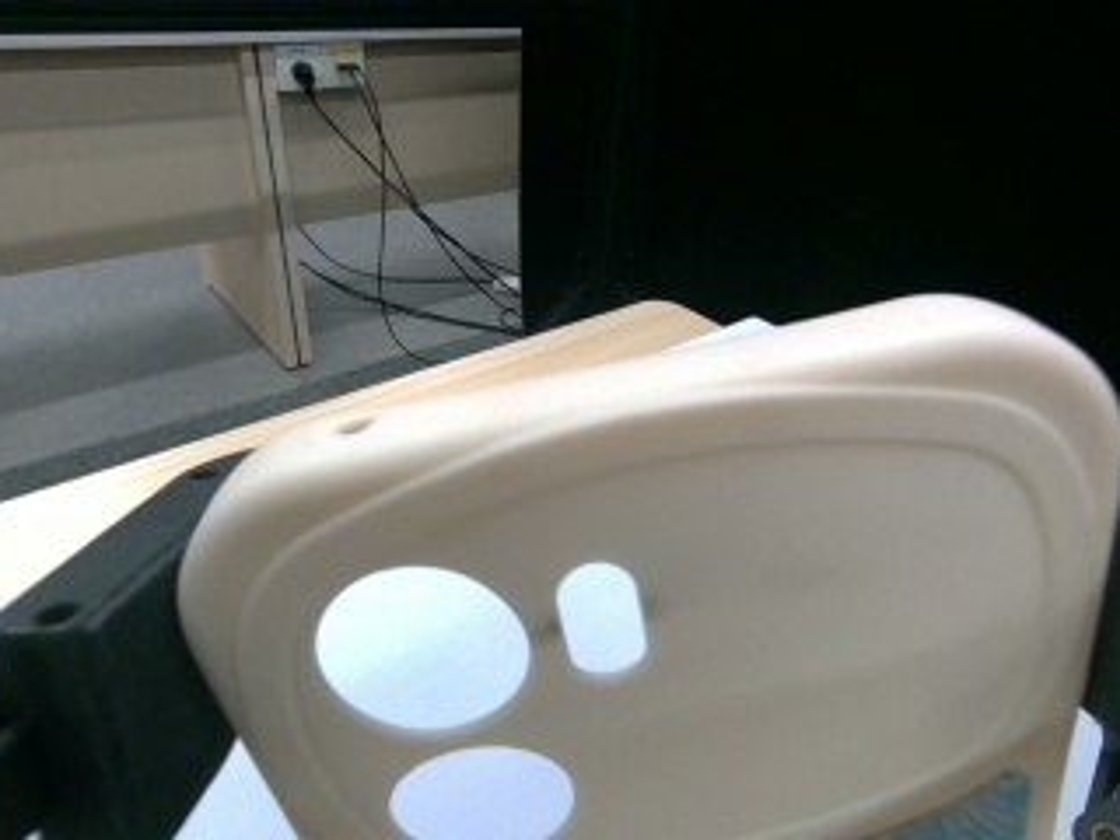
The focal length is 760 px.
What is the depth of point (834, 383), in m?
0.065
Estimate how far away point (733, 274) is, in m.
1.305
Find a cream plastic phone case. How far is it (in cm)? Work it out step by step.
Position in the image: (666, 596)
Edges: (183, 567), (1104, 567)
Apparent size = 1104 - 183 = 921 px
Actual size: about 8.8 cm
Distance from the camera = focal length * actual size / apparent size = 760 * 8.8 / 921 = 7.3 cm
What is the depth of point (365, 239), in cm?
229.7
